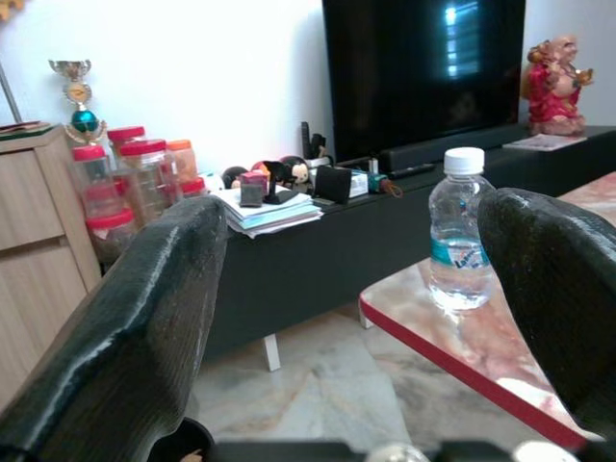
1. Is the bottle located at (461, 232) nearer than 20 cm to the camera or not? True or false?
false
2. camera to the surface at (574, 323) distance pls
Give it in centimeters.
Approximately 6.8 cm.
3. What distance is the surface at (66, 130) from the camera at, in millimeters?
Roughly 1077 mm from the viewpoint.
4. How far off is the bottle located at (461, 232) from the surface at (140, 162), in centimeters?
Looks like 82.7 cm.
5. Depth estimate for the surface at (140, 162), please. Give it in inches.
The camera is 36.6 in from the surface at (140, 162).
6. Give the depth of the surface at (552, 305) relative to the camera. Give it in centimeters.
7.4 cm.
